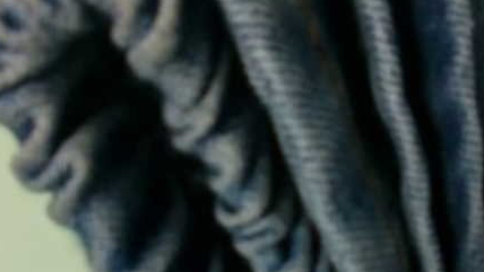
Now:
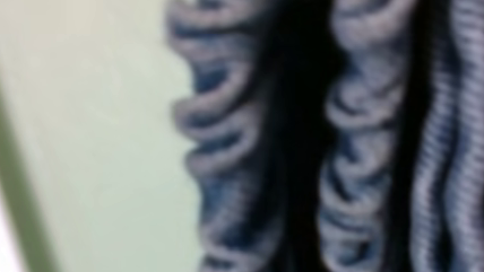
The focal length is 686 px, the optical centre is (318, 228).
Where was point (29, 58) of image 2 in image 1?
out of view
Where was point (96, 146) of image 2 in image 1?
out of view
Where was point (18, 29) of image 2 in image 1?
out of view
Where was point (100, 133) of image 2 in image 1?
out of view
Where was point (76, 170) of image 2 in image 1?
out of view
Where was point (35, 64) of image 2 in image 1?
out of view
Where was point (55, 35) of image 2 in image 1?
out of view
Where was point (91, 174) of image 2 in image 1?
out of view
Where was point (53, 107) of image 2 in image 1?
out of view
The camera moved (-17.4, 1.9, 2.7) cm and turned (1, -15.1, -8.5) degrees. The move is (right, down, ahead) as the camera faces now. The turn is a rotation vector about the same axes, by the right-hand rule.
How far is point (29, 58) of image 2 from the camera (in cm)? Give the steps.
Match in image 1: out of view, so can't triangulate
Estimated depth ≈ 23.5 cm
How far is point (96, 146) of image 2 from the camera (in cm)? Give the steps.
Match in image 1: out of view, so can't triangulate
Estimated depth ≈ 23.9 cm
